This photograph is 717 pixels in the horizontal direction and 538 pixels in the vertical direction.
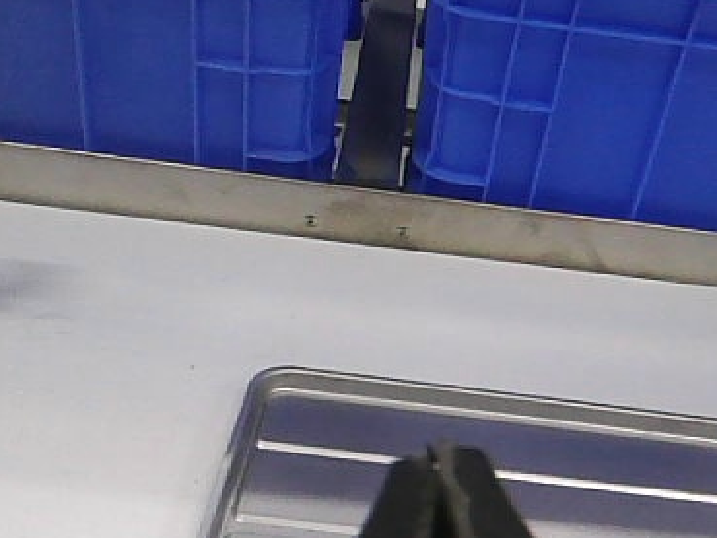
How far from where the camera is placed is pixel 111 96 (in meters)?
0.567

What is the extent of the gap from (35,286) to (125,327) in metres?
0.060

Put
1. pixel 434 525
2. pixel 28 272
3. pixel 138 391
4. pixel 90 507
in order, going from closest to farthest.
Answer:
pixel 434 525 < pixel 90 507 < pixel 138 391 < pixel 28 272

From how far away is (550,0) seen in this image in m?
0.507

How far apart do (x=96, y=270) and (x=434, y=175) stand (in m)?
0.202

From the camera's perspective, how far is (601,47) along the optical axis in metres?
0.521

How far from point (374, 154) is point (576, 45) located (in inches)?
6.03

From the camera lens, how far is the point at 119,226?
579 mm

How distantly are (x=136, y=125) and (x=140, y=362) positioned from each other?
0.584ft

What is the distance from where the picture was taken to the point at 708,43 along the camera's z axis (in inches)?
20.16

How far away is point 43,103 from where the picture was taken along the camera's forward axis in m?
0.574

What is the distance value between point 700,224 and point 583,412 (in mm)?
202

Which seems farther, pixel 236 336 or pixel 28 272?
pixel 28 272

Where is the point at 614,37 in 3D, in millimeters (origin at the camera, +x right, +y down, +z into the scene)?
(140, -126, 516)

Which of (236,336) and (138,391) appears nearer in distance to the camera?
(138,391)

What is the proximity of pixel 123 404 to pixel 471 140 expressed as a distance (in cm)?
25.6

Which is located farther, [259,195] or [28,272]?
[259,195]

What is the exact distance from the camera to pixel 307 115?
0.566m

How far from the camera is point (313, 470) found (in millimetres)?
395

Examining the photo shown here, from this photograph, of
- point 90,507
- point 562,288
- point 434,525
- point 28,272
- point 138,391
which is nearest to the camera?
point 434,525

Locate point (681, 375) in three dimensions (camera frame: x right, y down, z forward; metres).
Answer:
(0.168, 0.056, 0.490)

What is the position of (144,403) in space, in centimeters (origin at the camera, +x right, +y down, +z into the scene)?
(-9.4, 5.9, 43.1)

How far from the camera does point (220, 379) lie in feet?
1.481
